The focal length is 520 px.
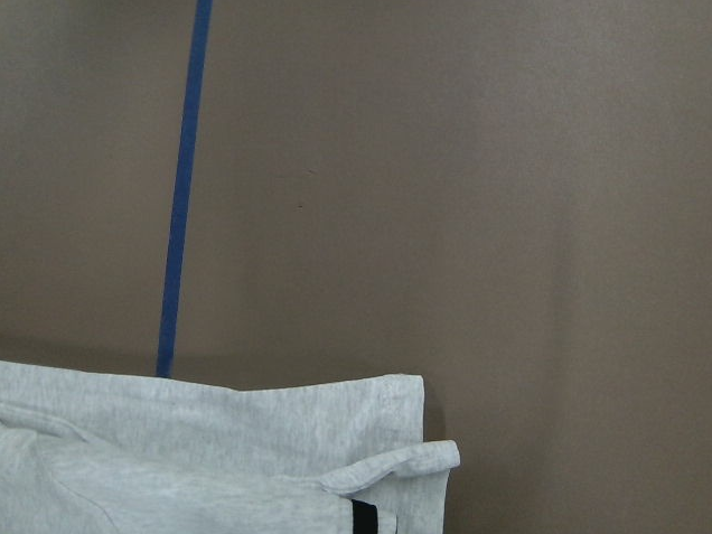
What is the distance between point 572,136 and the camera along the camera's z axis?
0.286 meters

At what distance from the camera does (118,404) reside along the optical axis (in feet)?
0.990

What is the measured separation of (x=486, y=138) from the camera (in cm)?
29.2

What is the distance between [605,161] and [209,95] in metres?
0.234

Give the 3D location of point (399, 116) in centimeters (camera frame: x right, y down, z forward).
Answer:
(2.5, -8.7, 30.0)

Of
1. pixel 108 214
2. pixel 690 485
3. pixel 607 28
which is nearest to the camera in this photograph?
pixel 690 485

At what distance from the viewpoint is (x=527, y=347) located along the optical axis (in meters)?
0.279

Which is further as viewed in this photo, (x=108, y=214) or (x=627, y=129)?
(x=108, y=214)

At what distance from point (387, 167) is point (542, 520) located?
0.208 m

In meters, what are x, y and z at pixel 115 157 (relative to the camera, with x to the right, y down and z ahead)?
(-0.150, -0.069, 0.323)

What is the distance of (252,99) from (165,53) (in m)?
0.067

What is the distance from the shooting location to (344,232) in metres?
0.299

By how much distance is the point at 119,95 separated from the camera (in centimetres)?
32.7

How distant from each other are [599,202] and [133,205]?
0.271 meters

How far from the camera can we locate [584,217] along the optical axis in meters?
0.281

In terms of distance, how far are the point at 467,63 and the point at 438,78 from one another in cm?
1.9

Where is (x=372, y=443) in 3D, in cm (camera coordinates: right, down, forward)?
(0.9, 9.5, 27.9)

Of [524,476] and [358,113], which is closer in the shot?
[524,476]

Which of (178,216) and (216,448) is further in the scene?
(178,216)

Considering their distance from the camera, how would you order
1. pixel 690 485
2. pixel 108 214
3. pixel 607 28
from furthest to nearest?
pixel 108 214 > pixel 607 28 > pixel 690 485

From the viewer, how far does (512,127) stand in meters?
0.291

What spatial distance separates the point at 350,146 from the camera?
0.993 ft

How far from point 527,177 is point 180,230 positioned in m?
0.205
